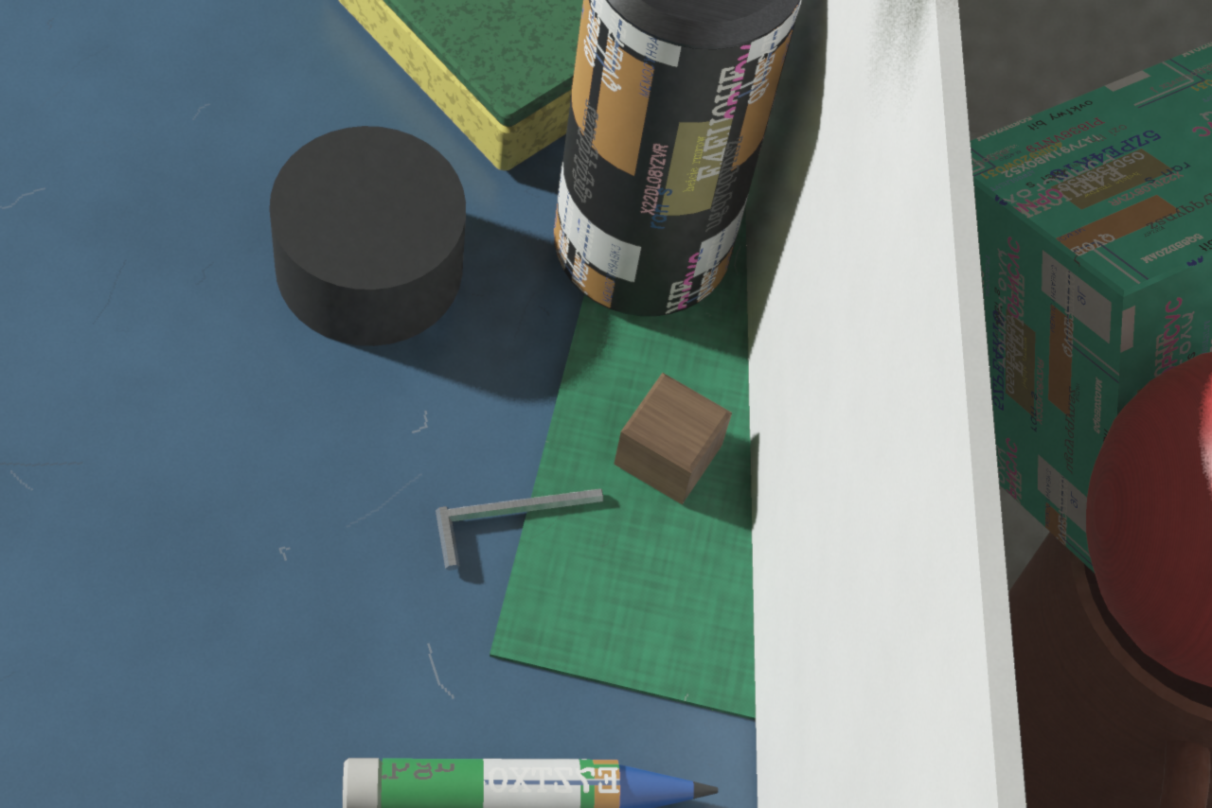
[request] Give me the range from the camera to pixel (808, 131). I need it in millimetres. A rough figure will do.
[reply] 513
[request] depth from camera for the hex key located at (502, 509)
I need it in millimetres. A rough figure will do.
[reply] 561
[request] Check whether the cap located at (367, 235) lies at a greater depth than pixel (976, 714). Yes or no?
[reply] yes
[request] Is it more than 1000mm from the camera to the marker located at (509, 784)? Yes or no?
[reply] no
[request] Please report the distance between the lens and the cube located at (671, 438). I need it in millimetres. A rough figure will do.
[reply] 555
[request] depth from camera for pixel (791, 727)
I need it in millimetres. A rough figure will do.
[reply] 489
